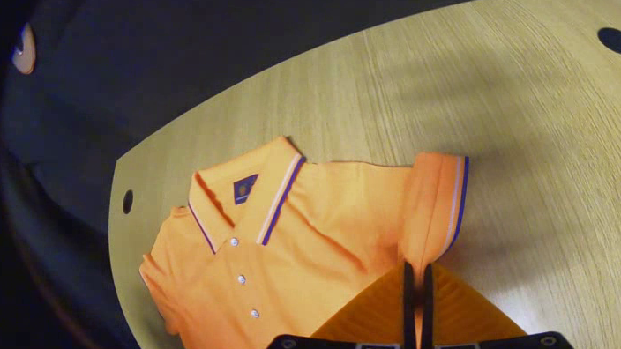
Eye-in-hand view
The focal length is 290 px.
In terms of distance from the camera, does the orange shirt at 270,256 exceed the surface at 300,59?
no
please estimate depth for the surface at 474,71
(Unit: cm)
22.0 cm
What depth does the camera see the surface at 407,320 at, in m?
0.093 m
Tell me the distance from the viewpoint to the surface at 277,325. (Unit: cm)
22.6 cm
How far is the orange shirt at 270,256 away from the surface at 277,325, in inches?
2.9 in
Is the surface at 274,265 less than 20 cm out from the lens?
no
